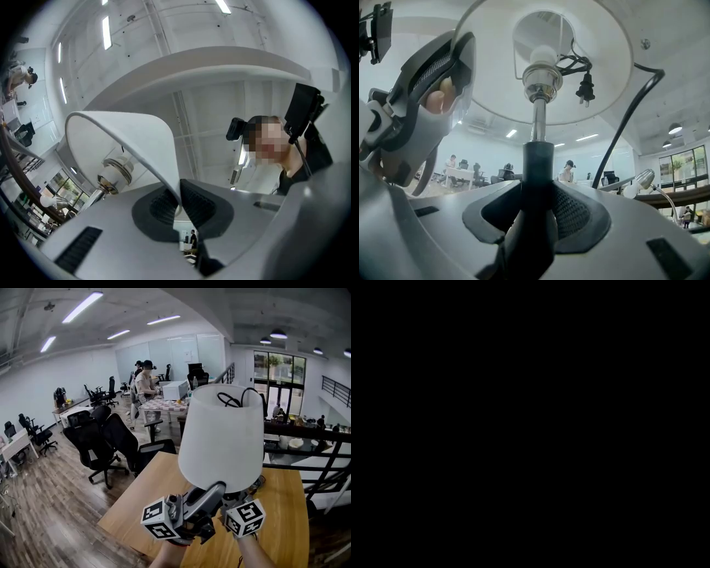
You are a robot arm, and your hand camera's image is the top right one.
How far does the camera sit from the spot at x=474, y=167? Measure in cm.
467.3
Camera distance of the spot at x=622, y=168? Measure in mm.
3425
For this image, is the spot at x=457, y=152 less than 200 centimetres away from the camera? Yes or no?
No
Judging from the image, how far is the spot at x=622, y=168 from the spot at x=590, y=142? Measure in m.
2.189
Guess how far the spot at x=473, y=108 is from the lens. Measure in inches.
153.6
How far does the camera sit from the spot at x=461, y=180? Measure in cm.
399.9
